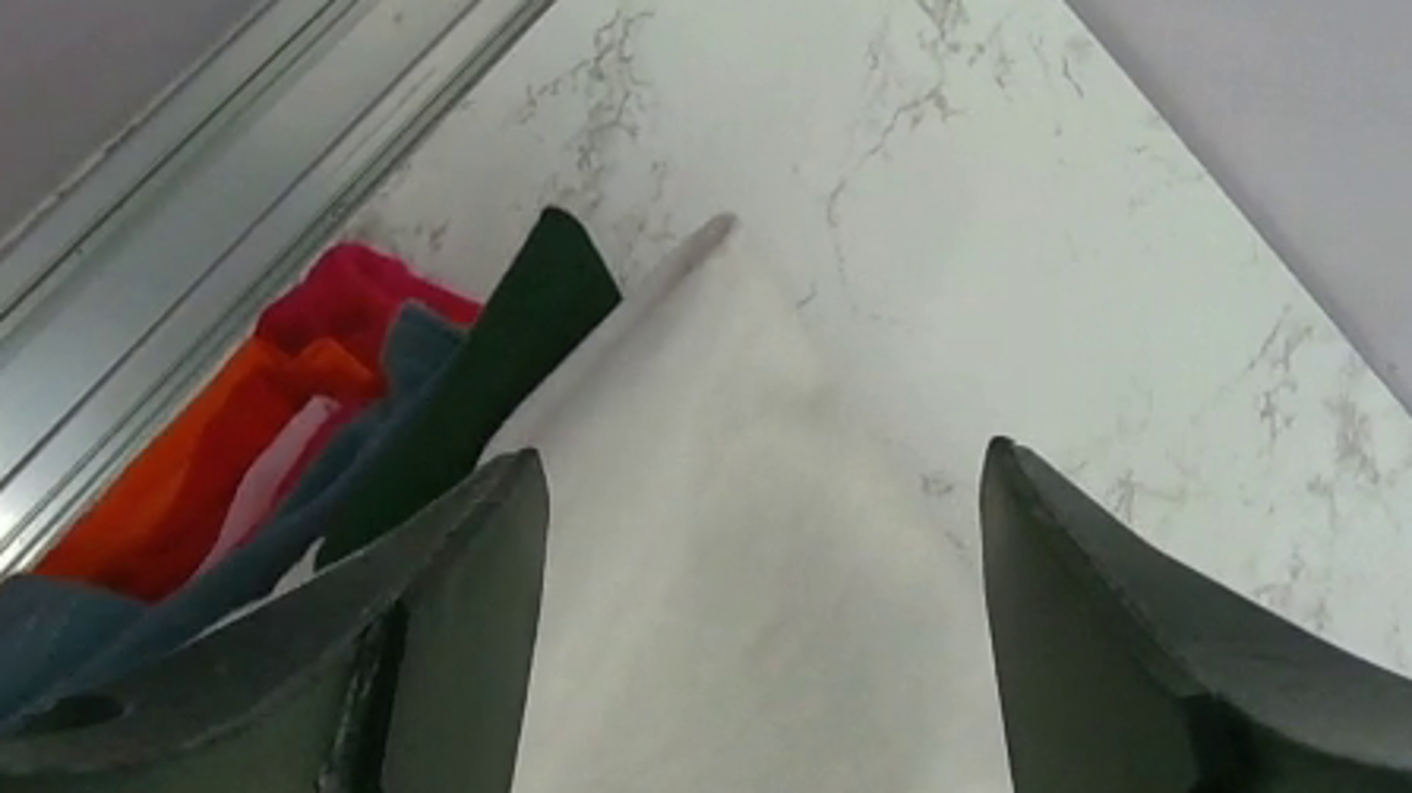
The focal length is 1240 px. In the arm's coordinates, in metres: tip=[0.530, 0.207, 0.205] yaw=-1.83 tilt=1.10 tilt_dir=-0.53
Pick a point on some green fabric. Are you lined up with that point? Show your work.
Green fabric: at (554, 292)
Spot straight below the gripper: (621, 489)
Error right in the image ≈ -0.008 m
Error up in the image ≈ 0.033 m
Image right, in the arm's axes = (cos(yaw), sin(yaw)) = (cos(-1.83), sin(-1.83)) = (-0.256, -0.967)
Image up, in the arm's axes = (-sin(yaw), cos(yaw)) = (0.967, -0.256)
Move = error right × image right + error up × image up = -0.008 × (-0.256, -0.967) + 0.033 × (0.967, -0.256) = (0.034, -0.001) m
Goal = tip + move = (0.530, 0.207) + (0.034, -0.001) = (0.564, 0.206) m
Distance to move = √(0.034² + (-0.001)²) = 0.034 m
Lined up (within 0.02 m)? 0.034 ≥ 0.02, so no
